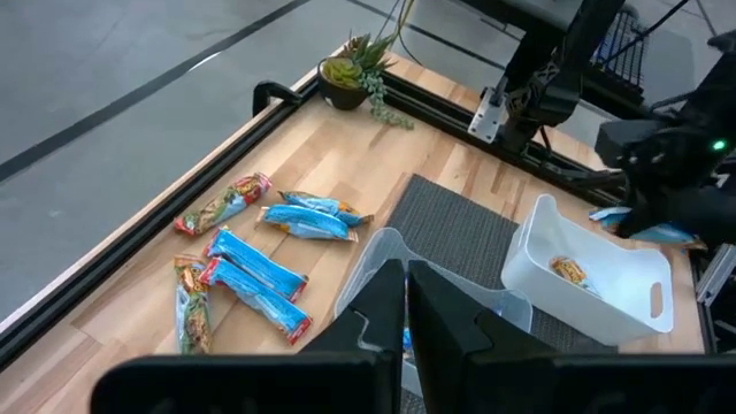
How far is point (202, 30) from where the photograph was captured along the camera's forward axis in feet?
7.147

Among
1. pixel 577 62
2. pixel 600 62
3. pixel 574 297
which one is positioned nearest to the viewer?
pixel 574 297

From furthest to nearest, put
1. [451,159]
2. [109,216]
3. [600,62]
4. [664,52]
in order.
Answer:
1. [109,216]
2. [664,52]
3. [600,62]
4. [451,159]

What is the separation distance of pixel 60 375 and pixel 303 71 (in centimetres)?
202.3

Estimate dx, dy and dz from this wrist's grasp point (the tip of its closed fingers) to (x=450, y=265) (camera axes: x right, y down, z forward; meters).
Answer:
(0.100, 0.057, 0.411)

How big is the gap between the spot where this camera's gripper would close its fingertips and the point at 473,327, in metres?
0.044

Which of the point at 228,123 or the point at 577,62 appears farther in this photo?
the point at 228,123

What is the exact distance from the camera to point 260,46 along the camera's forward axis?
2.203 m

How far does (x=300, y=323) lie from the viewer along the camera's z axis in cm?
41.1

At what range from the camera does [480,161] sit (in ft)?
2.206

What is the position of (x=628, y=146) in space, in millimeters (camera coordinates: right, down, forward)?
(245, -61, 351)

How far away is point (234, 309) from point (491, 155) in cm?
51.1

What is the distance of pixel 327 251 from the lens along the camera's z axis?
491mm

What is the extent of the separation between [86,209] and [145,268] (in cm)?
121.0

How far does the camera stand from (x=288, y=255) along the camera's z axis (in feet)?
1.556

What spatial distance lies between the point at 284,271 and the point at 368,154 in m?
0.263

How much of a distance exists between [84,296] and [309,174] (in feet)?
1.020

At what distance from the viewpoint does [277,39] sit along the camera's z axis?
7.495ft

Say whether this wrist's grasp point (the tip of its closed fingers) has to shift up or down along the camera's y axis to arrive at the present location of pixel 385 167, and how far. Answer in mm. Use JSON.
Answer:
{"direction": "up", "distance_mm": 90}

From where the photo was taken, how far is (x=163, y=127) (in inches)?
65.39

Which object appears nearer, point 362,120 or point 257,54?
point 362,120

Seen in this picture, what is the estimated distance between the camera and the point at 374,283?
8.7 cm

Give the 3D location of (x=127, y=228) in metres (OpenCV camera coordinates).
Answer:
(-0.288, 0.021, 0.436)

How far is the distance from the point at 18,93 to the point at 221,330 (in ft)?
6.381

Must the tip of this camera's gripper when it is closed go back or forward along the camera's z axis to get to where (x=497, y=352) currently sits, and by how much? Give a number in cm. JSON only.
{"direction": "back", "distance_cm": 5.2}

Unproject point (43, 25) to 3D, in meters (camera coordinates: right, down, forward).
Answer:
(-1.700, -0.957, 1.914)

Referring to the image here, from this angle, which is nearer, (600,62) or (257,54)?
(600,62)
